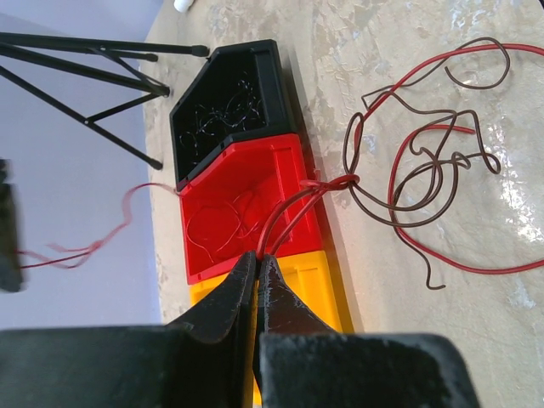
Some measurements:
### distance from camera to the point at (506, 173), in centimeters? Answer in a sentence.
The point at (506, 173) appears at a camera distance of 21.8 centimeters.

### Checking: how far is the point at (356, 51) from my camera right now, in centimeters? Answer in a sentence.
The z-distance from the camera to the point at (356, 51) is 31.6 centimeters.

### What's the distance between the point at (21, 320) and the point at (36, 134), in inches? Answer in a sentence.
The direct distance between the point at (21, 320) and the point at (36, 134) works out to 14.7 inches.

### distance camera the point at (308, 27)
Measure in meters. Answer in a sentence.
The point at (308, 27) is at a depth of 0.367 meters.

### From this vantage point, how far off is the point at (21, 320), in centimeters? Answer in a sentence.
Seen from the camera, the point at (21, 320) lies at a depth of 57.5 centimeters.

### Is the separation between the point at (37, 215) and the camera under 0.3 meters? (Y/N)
N

